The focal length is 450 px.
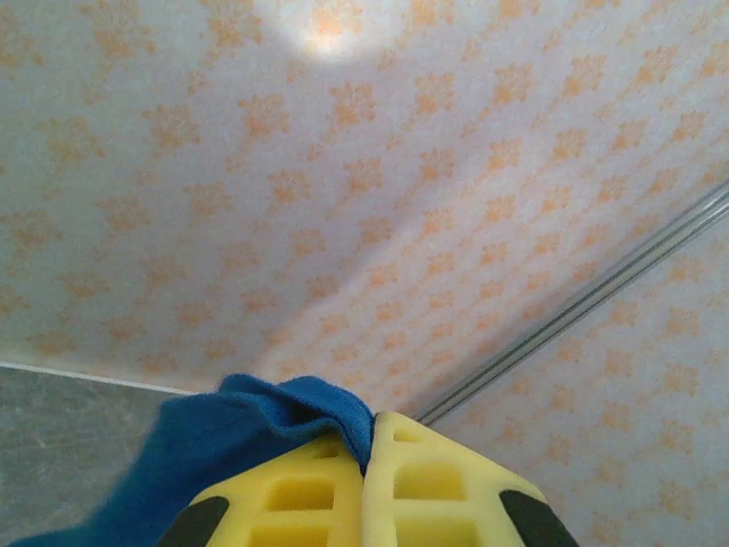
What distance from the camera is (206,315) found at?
649 mm

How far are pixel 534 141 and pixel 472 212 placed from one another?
0.405 feet

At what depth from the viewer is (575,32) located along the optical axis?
0.482 m

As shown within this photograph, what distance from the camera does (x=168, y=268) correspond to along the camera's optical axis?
1.873 ft

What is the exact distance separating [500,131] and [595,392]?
1.753ft

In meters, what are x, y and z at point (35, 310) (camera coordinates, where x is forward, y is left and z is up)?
(0.560, 0.408, -0.045)

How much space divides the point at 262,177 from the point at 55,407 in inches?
16.46

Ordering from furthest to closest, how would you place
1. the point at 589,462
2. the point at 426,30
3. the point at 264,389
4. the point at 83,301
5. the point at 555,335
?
the point at 555,335
the point at 589,462
the point at 83,301
the point at 426,30
the point at 264,389

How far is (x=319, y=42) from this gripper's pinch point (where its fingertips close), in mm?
420

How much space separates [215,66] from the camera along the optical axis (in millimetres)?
416

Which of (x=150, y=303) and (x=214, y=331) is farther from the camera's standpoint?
(x=214, y=331)

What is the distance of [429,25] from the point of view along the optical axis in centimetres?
43.8

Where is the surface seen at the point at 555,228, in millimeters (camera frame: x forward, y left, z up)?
(711, -313, 73)

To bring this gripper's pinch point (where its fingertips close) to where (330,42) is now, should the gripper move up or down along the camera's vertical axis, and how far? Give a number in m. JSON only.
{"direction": "up", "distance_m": 0.257}

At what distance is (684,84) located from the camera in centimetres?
57.0

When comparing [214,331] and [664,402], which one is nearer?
[214,331]

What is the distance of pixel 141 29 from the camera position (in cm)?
38.0

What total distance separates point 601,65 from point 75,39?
1.787 ft

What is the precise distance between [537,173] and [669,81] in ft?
0.616

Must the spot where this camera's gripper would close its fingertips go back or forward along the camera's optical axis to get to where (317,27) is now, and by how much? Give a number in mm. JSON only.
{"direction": "forward", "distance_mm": 320}

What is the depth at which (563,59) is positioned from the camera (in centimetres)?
50.2

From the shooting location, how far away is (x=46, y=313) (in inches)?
22.34

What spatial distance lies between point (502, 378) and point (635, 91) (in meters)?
0.606

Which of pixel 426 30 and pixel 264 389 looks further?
pixel 426 30

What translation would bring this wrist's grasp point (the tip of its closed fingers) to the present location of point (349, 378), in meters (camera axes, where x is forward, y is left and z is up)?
(0.787, 0.021, -0.170)

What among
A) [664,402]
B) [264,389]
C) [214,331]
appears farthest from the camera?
[664,402]

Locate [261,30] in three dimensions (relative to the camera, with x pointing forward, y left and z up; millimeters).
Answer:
(404, 89, 222)
